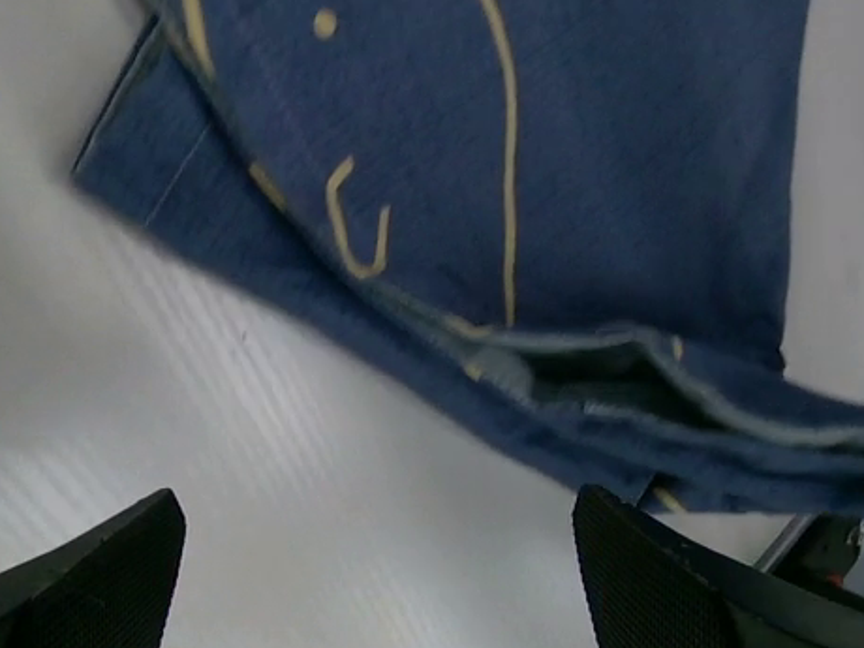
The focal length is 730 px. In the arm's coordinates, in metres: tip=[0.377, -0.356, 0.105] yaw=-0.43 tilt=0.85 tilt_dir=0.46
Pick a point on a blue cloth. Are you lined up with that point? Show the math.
Blue cloth: pixel (504, 169)
Where the gripper would land if lowered straight down: (209, 409)
Offset right in the image ≈ 0.107 m
Offset up in the image ≈ 0.070 m
Image right, in the arm's axes = (cos(yaw), sin(yaw)) = (cos(-0.43), sin(-0.43)) = (0.909, -0.417)
Image up, in the arm's axes = (-sin(yaw), cos(yaw)) = (0.417, 0.909)
Move = offset right · image right + offset up · image up = 0.107 · (0.909, -0.417) + 0.070 · (0.417, 0.909) = (0.126, 0.019) m
New position = tip + move = (0.377, -0.356) + (0.126, 0.019) = (0.503, -0.337) m
Length of the move = √(0.126² + 0.019²) = 0.127 m
Lined up (within 0.02 m)? 0.127 ≥ 0.02, so no
